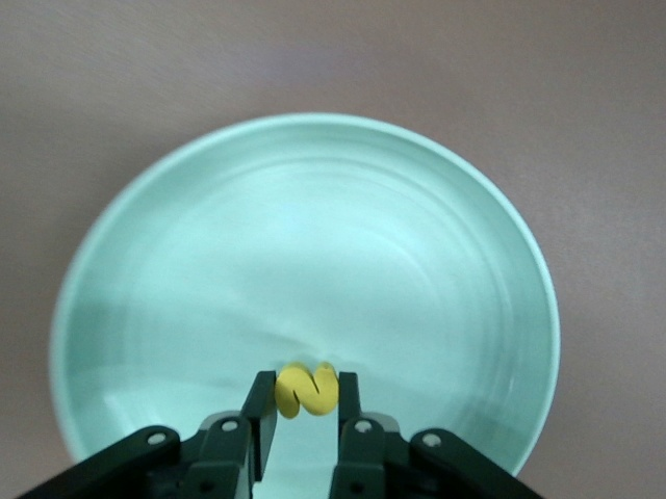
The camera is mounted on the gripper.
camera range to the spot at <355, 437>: 11.3 cm
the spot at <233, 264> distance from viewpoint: 16.9 cm
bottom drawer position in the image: not in frame
